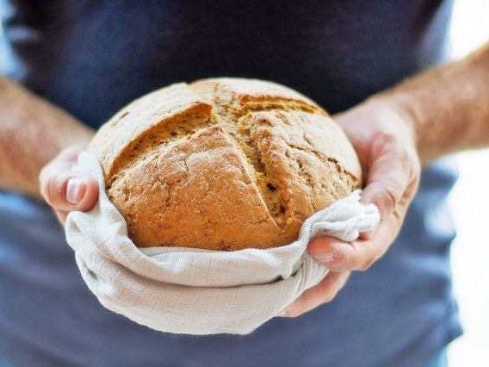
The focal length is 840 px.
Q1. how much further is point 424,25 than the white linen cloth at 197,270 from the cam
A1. 23.4 centimetres

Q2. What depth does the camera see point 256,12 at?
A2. 77.5 centimetres

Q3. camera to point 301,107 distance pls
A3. 68.8 centimetres

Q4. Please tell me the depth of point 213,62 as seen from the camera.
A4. 78.5 centimetres

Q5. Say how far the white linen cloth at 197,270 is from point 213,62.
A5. 26.5 centimetres

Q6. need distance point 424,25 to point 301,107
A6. 20.8 centimetres

